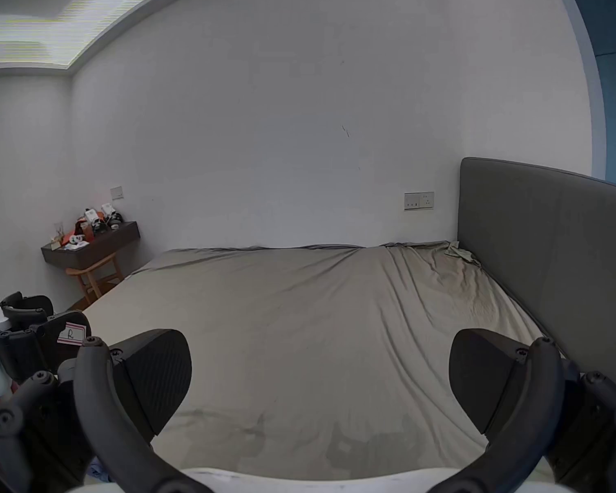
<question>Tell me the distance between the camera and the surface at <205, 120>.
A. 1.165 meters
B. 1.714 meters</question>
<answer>A</answer>
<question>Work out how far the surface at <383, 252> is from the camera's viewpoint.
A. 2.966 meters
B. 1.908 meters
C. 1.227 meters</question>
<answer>C</answer>
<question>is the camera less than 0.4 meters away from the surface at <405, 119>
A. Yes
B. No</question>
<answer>B</answer>
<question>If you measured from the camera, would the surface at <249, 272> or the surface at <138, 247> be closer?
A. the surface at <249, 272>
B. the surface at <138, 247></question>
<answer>A</answer>
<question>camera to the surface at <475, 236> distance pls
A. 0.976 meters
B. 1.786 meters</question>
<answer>A</answer>
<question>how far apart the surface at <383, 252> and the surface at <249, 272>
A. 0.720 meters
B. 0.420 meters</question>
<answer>A</answer>
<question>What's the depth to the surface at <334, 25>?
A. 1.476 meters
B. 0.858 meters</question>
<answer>B</answer>
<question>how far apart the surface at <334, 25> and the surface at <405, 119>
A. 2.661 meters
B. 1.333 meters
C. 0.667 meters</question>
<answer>C</answer>
